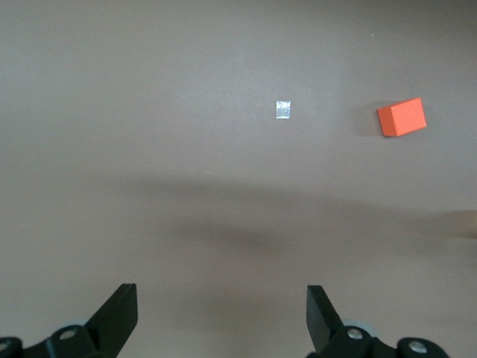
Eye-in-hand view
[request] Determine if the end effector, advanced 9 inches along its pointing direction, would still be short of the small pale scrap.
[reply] Yes
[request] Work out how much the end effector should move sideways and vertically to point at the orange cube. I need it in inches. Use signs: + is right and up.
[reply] [10.5, 5.4]
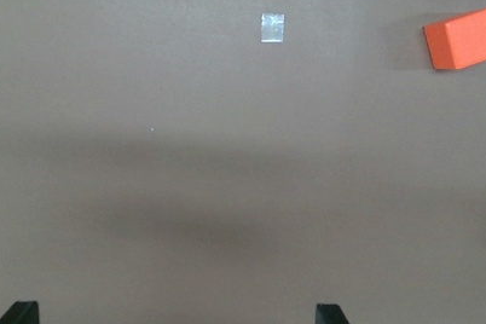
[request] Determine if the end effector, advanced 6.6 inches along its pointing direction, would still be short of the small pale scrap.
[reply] Yes
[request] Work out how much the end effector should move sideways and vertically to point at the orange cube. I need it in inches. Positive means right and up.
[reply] [10.4, 5.2]
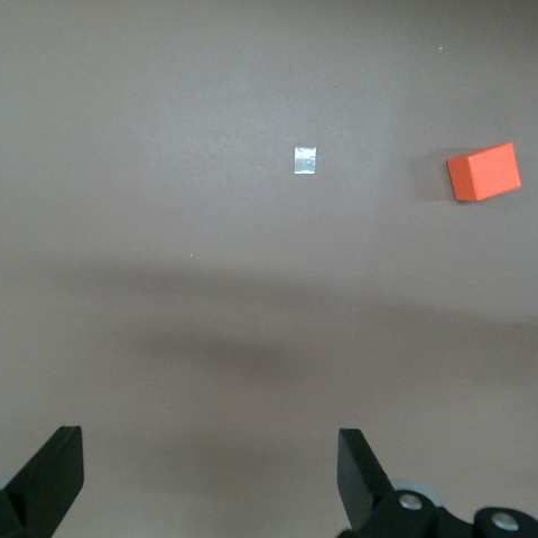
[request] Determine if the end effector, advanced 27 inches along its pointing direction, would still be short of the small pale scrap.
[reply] No
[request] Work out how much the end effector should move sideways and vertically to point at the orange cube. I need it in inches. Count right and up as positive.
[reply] [10.7, 5.6]
